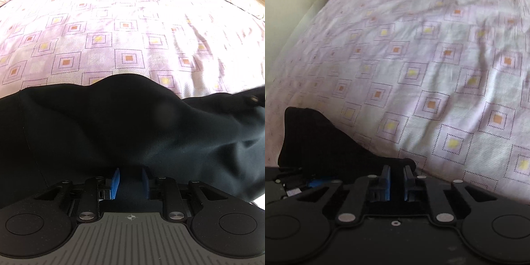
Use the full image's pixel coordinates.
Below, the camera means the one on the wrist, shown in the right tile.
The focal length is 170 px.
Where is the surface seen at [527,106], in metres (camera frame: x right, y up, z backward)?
(0.147, 0.029, -0.147)

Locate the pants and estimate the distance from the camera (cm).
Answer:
(313, 143), 23.4 cm

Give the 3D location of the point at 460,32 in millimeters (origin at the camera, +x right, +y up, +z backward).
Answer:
(91, 144, -200)

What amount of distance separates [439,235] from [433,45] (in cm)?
23.3

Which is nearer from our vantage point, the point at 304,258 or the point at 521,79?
the point at 304,258

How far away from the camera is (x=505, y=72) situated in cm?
16.4

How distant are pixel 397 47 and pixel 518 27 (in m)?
0.196

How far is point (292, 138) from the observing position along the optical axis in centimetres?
26.2

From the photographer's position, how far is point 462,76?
188 mm

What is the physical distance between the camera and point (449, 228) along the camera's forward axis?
0.051m

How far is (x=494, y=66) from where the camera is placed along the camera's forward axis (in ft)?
0.563

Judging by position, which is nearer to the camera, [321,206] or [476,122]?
[321,206]

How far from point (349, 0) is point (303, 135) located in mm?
427

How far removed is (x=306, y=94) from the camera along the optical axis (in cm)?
33.1

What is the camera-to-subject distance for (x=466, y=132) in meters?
0.175

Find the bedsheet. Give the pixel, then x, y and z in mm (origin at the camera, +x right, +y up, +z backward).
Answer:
[459, 82], at (76, 60, -189)

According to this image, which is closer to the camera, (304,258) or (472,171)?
(304,258)

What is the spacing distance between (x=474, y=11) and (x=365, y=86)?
21.8cm

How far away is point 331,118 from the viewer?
0.274 metres
